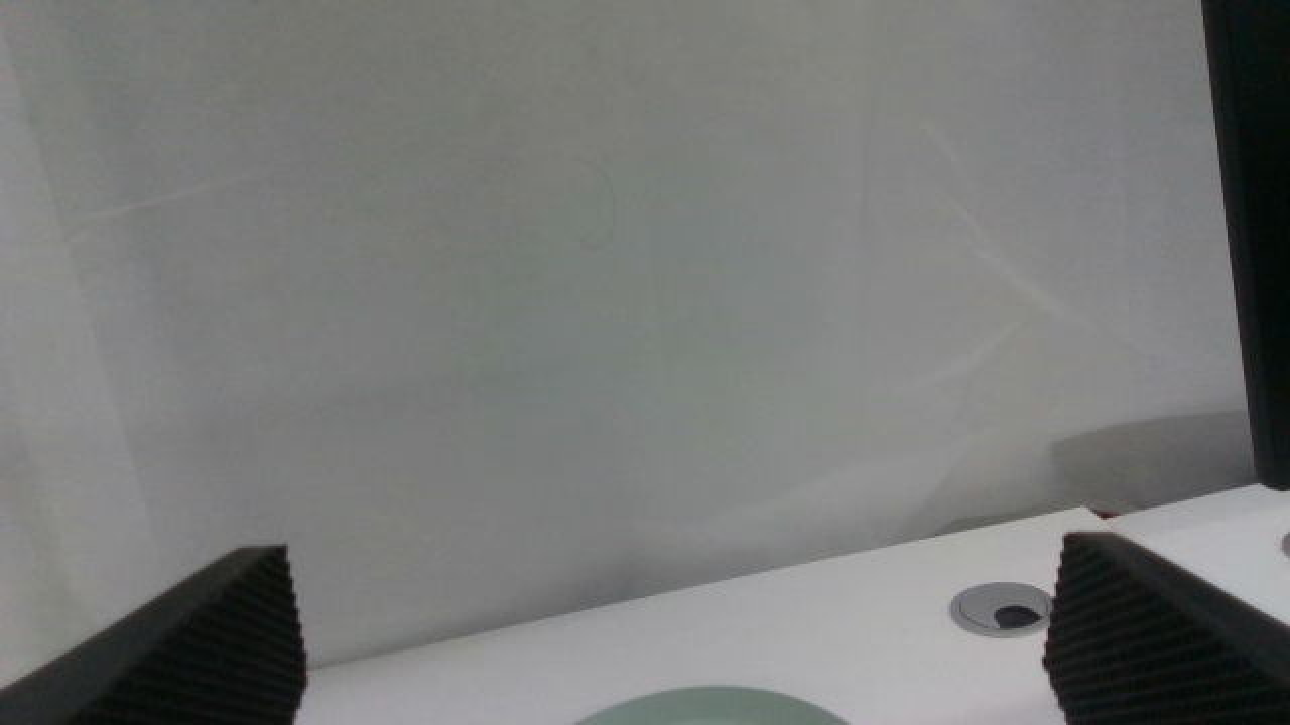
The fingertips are 216 mm off the work surface.
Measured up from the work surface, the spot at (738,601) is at 0 mm.
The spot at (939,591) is 0 mm above the work surface.
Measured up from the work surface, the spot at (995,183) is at 235 mm.
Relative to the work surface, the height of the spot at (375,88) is 351 mm.
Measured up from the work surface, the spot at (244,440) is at 155 mm.
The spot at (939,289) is 170 mm above the work surface.
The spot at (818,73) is 322 mm above the work surface.
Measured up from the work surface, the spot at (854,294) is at 177 mm.
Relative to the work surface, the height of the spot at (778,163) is 271 mm.
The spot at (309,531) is 88 mm above the work surface.
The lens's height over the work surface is 271 mm.
